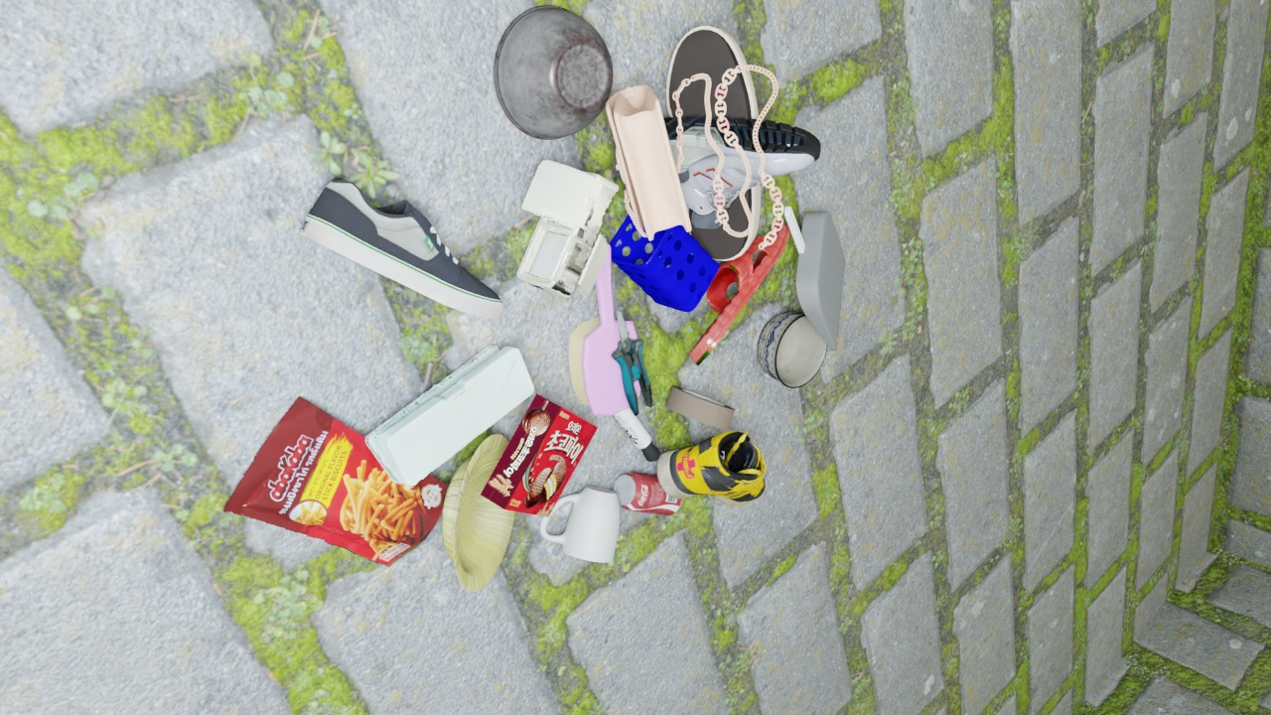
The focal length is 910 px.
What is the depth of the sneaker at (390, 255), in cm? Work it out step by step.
Opposite edges: (309, 210), (503, 307)
True size across the line of sight ≈ 22.7 cm
Size in the image = √((503 - 309)² + (307 - 210)²) = 217 px
Depth = focal length · true size / size in the image = 910 · 22.7 / 217 = 95.2 cm
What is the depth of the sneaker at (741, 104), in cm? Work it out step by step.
Opposite edges: (694, 27), (739, 257)
True size across the line of sight ≈ 30.3 cm
Size in the image = √((739 - 694)² + (257 - 27)²) = 234 px
Depth = focal length · true size / size in the image = 910 · 30.3 / 234 = 117.8 cm
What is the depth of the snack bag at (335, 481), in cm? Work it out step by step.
Opposite edges: (258, 449), (418, 544)
True size across the line of sight ≈ 20.4 cm
Size in the image = √((418 - 258)² + (544 - 449)²) = 186 px
Depth = focal length · true size / size in the image = 910 · 20.4 / 186 = 99.8 cm
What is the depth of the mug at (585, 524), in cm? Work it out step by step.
Opposite edges: (540, 524), (619, 524)
True size across the line of sight ≈ 10.6 cm
Size in the image = 619 - 540 = 79 px
Depth = focal length · true size / size in the image = 910 · 10.6 / 79 = 122.1 cm
